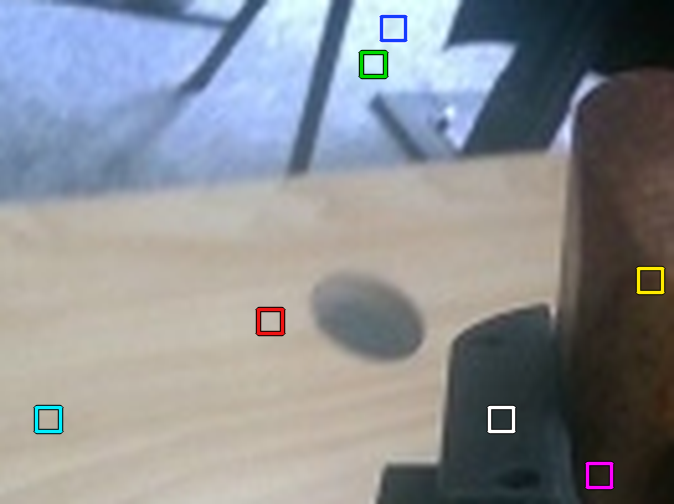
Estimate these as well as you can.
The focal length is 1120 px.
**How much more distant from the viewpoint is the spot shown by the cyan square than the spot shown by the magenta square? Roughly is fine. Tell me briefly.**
About 293 mm.

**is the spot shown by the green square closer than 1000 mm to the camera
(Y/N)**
N.

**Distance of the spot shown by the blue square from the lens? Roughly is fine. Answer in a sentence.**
The depth is 1879 mm.

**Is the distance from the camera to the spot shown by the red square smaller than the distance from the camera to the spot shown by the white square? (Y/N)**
N.

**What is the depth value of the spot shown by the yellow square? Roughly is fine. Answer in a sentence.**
It's about 75 mm away.

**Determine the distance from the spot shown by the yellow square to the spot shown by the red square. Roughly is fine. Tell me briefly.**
Straight line: 374 mm.

